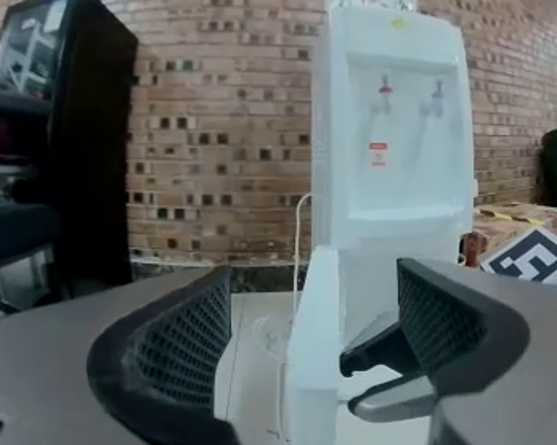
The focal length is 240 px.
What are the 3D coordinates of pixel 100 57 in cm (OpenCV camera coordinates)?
(-61.9, -48.6, 59.3)

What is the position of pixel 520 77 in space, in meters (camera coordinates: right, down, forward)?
(1.447, -0.748, 0.827)

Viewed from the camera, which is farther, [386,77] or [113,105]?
[113,105]

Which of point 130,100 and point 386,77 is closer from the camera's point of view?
point 386,77

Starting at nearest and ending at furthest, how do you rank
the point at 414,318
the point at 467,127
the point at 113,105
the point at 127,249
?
the point at 414,318, the point at 467,127, the point at 113,105, the point at 127,249

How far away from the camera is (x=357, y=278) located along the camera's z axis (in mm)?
441

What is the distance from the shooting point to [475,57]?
2.637 feet

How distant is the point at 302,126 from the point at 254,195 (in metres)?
0.34

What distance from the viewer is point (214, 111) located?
87.6 centimetres

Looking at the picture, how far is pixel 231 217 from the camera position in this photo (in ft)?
3.24

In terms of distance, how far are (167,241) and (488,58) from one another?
1.85 meters

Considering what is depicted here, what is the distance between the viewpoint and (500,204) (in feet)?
3.11

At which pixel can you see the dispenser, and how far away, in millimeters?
[390, 137], 395 millimeters

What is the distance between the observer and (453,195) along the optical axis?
41.2 cm

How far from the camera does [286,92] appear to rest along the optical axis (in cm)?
86.0

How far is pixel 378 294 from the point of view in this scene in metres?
0.44

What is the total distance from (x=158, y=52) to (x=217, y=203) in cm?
68.1

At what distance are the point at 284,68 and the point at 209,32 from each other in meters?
0.36
